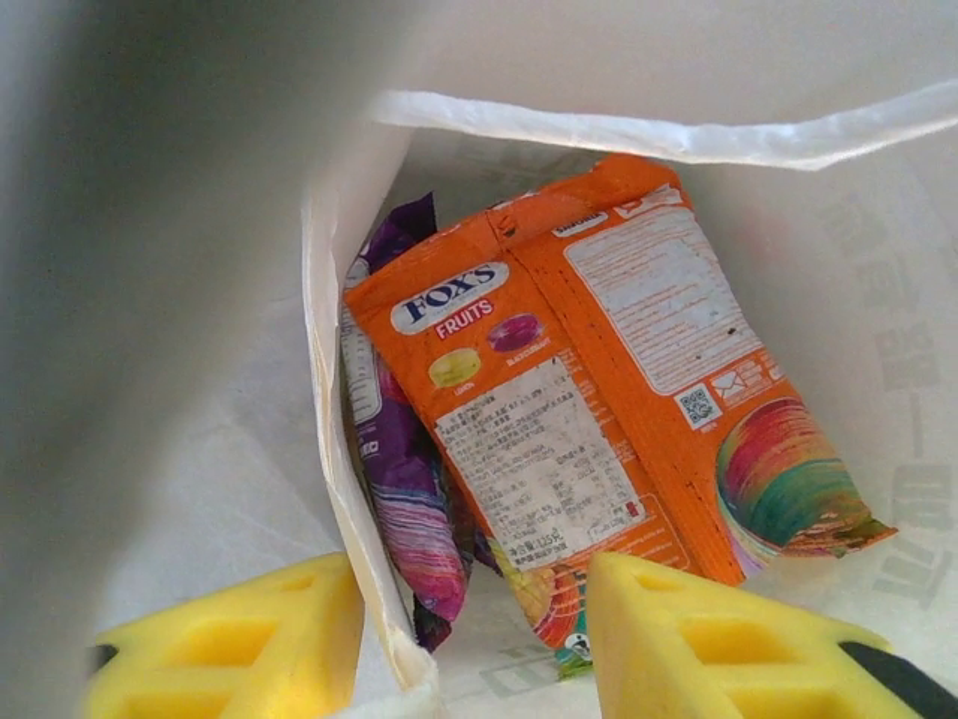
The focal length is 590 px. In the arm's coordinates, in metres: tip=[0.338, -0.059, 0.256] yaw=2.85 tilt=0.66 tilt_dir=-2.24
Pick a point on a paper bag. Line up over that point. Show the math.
Paper bag: pixel (898, 298)
Going straight down, the gripper lands at: (382, 513)
Error right in the picture ≈ 0.151 m
Error up in the picture ≈ 0.066 m
Picture right, in the arm's axes = (cos(yaw), sin(yaw)) = (cos(2.85), sin(2.85)) = (-0.958, 0.287)
Picture up, in the arm's axes = (-sin(yaw), cos(yaw)) = (-0.287, -0.958)
Move = error right × picture right + error up × picture up = 0.151 × (-0.958, 0.287) + 0.066 × (-0.287, -0.958) = (-0.164, -0.020) m
Goal = tip + move = (0.338, -0.059) + (-0.164, -0.020) = (0.174, -0.079) m
Distance to move = √((-0.164)² + (-0.020)²) = 0.165 m
Already lined up (within 0.02 m)? 0.165 ≥ 0.02, so no
